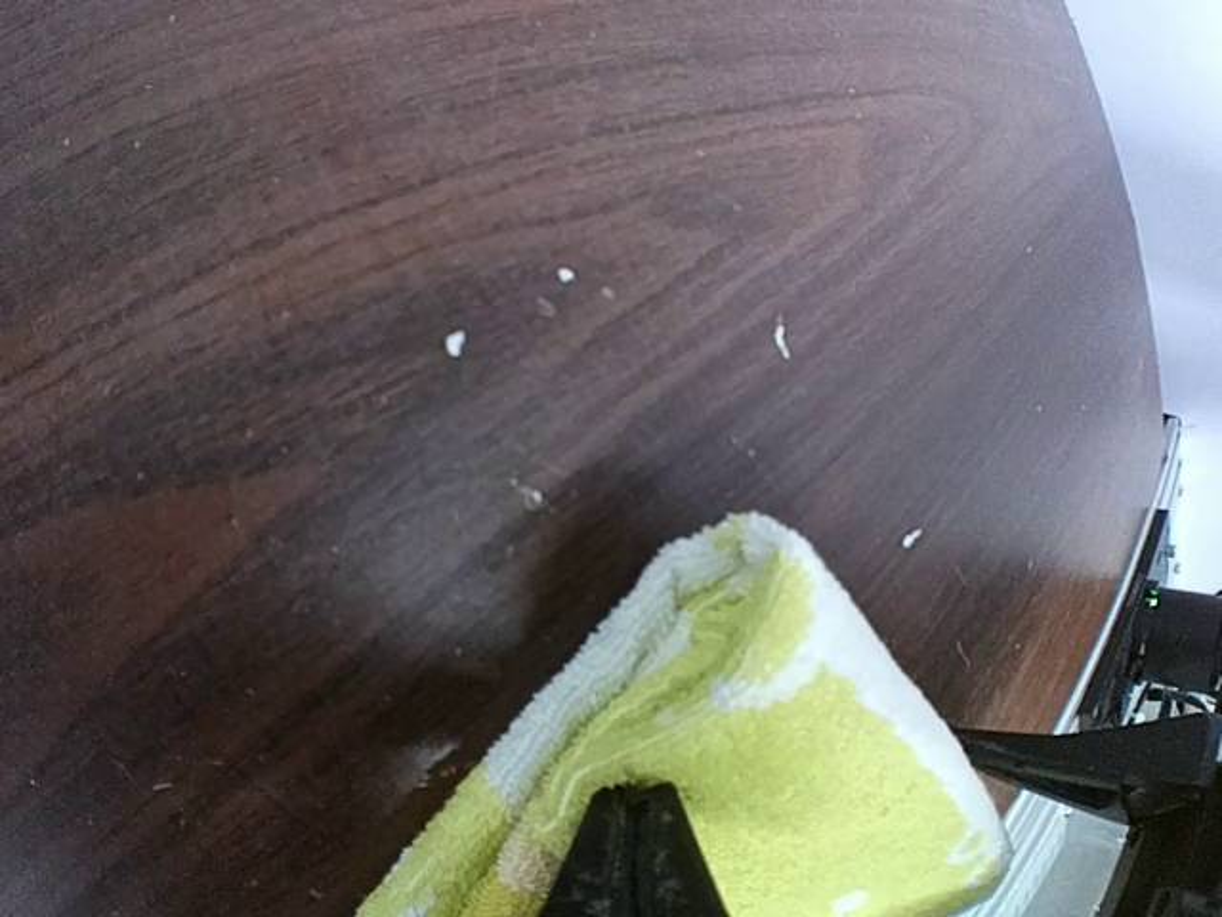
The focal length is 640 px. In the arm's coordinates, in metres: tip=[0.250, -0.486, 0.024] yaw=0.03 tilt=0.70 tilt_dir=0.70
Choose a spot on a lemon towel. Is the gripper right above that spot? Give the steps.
Lemon towel: at (736, 682)
Spot straight below the gripper: (586, 776)
Offset right in the picture ≈ 0.005 m
Offset up in the picture ≈ 0.026 m
Picture right, in the arm's axes = (cos(yaw), sin(yaw)) = (cos(0.03), sin(0.03)) = (1.000, 0.030)
Picture up, in the arm's axes = (-sin(yaw), cos(yaw)) = (-0.030, 1.000)
Move = offset right · picture right + offset up · picture up = 0.005 · (1.000, 0.030) + 0.026 · (-0.030, 1.000) = (0.004, 0.026) m
Goal = tip + move = (0.250, -0.486) + (0.004, 0.026) = (0.254, -0.460) m
Distance to move = √(0.004² + 0.026²) = 0.026 m
Lined up (within 0.02 m)? 0.026 ≥ 0.02, so no
